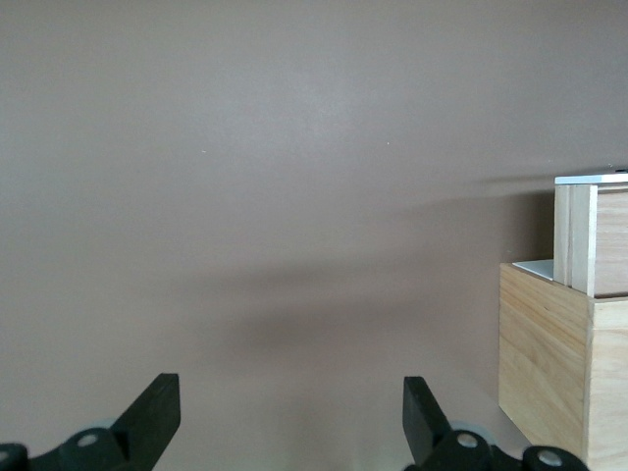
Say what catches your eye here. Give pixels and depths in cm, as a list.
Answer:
- box [549, 364]: 50.4 cm

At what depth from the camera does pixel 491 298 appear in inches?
24.75

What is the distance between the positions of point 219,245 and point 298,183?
0.15m

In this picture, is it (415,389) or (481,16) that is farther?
(481,16)

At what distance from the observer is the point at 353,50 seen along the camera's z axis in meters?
0.55

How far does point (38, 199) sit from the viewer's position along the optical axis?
555mm

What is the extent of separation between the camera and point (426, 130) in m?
0.57

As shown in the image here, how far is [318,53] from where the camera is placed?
54.6cm

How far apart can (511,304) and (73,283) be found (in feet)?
2.24

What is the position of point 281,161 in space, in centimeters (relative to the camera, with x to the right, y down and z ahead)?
(-5.4, -11.7, 56.8)

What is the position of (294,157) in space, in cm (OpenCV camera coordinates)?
(-3.3, -12.3, 56.8)

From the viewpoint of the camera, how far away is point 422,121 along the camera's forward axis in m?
0.57

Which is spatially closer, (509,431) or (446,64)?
(446,64)

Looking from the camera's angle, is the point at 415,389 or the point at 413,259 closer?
the point at 415,389

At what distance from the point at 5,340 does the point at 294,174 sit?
1.705 ft

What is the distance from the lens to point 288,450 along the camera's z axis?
654mm

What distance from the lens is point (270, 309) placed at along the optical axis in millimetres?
605

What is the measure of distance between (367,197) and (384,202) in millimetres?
27
